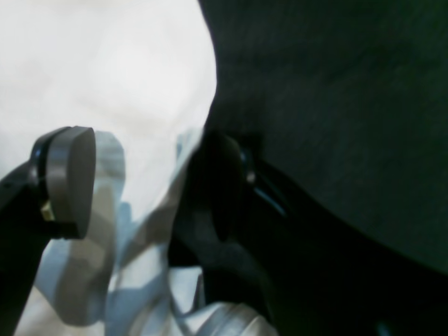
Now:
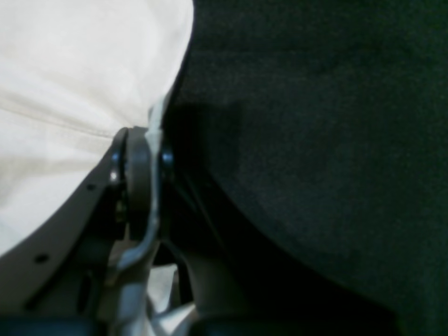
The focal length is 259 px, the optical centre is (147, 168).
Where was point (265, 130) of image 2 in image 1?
[283, 133]
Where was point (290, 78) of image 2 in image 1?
[303, 86]
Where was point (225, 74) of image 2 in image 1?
[243, 84]
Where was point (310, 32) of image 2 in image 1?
[318, 44]
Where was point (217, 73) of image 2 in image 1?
[235, 84]
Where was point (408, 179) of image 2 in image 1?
[428, 175]
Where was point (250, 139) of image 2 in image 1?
[269, 141]
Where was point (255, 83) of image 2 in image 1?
[270, 91]
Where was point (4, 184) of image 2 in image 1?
hidden
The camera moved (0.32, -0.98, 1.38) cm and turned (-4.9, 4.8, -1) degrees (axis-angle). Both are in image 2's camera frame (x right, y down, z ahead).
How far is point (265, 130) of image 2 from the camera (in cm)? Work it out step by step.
Match in image 1: (283, 133)
Lens distortion: small
With the camera's turn undone = (283, 133) rotated by (4.9, -4.8, 1) degrees = (259, 114)
Shift in y = 114 - 130 = -16 px
Pixels from centre = 114 - 168 = -54 px
Depth = (focal length * move down - pixels from centre * move ahead) / shift = (259 * (-0.98) - (-54) * 1.38) / (-16) = (-253.82 - (-74.52)) / (-16) = -179.3 / (-16) = 11.2 cm
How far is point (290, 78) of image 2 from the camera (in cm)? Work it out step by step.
Match in image 1: (303, 86)
Lens distortion: small
With the camera's turn undone = (303, 86) rotated by (4.9, -4.8, 1) degrees = (280, 68)
Shift in x = 280 - 290 = -10 px
Pixels from centre = 280 - 147 = 133 px
Depth = (focal length * move right - pixels from centre * move ahead) / shift = (259 * 0.32 - 133 * 1.38) / (-10) = (82.88 - 183.54) / (-10) = -100.66 / (-10) = 10.1 cm
